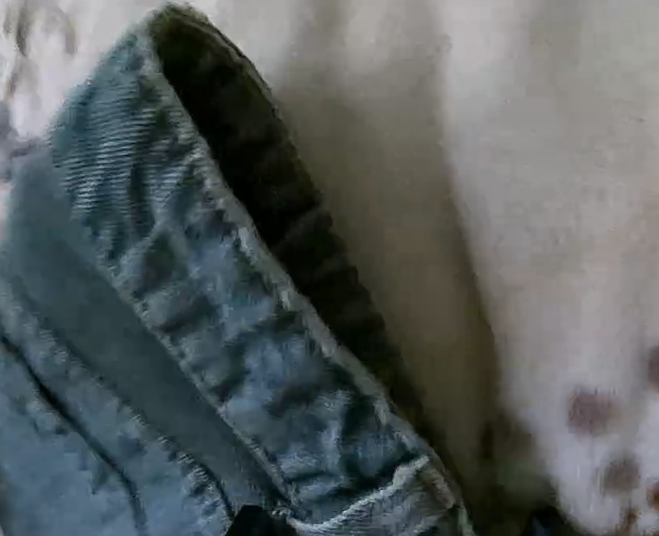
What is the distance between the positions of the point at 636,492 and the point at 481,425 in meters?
0.034

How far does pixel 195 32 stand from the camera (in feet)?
0.287

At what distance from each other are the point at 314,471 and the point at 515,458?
40 mm

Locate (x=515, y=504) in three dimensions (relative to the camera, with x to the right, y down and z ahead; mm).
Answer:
(39, 48, 90)

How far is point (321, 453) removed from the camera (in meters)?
0.087

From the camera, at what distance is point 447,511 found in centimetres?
8.4

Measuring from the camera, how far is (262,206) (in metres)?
0.092

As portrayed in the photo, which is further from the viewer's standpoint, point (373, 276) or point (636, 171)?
point (373, 276)

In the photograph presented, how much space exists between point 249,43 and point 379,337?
7.4 cm

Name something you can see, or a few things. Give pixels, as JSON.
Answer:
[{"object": "pants", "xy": [208, 420]}]

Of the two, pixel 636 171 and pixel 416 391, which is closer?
pixel 636 171

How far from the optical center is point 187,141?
0.270 ft

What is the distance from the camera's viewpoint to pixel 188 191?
84 millimetres

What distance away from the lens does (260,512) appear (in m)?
0.106

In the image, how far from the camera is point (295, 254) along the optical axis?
0.303 ft

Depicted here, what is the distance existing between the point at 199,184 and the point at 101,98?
30 millimetres

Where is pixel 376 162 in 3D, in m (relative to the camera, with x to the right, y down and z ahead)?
(0.009, -0.021, 0.096)
